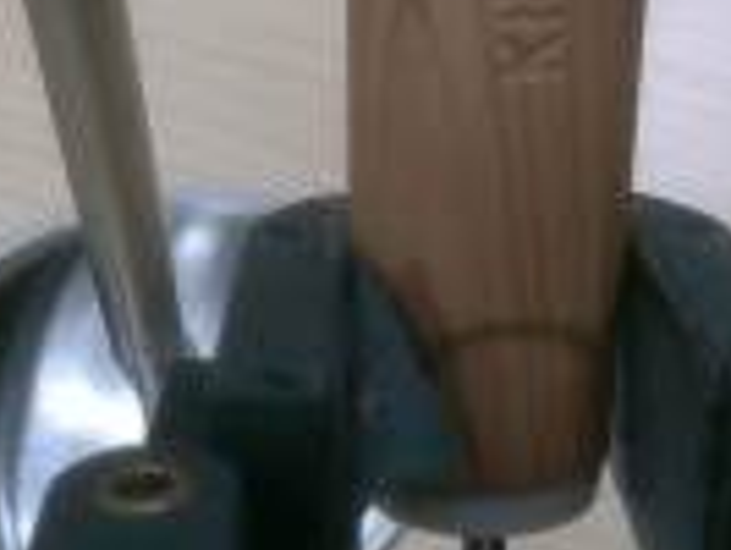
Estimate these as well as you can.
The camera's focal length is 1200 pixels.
distance camera to pixel <261, 118> (cm)	38
pixel <447, 354> depth (from camera) (cm)	9
closer one (pixel <283, 156>, pixel <519, 519>)	pixel <519, 519>
est. distance pixel <447, 354> to pixel <513, 112> (cm)	2
